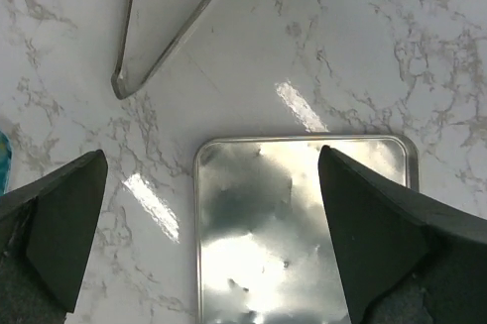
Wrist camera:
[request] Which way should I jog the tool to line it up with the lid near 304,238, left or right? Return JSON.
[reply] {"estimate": "right"}
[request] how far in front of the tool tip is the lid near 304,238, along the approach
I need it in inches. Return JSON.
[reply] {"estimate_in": 1.7}
